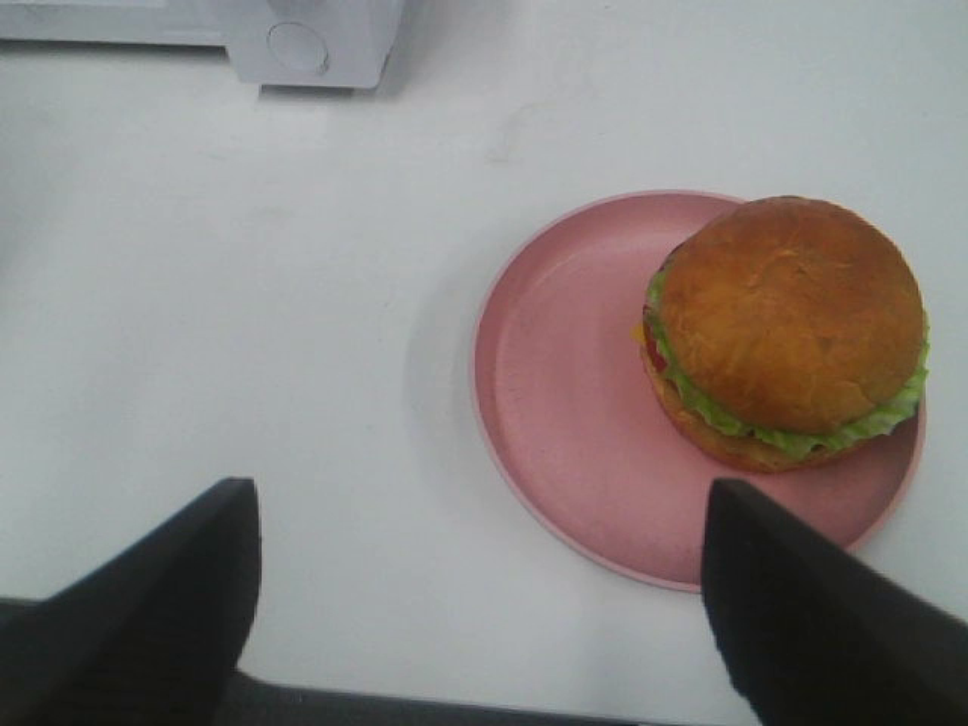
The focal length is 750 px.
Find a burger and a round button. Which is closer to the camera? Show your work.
Burger: pixel (784, 324), depth ≈ 29.0 cm
Round button: pixel (297, 46), depth ≈ 46.2 cm
Compare the depths: 29.0 < 46.2
Closer: burger
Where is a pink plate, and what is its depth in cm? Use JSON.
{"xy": [586, 446], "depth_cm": 36.6}
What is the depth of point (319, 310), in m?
0.419
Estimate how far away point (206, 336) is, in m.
0.414
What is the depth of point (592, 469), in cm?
36.0
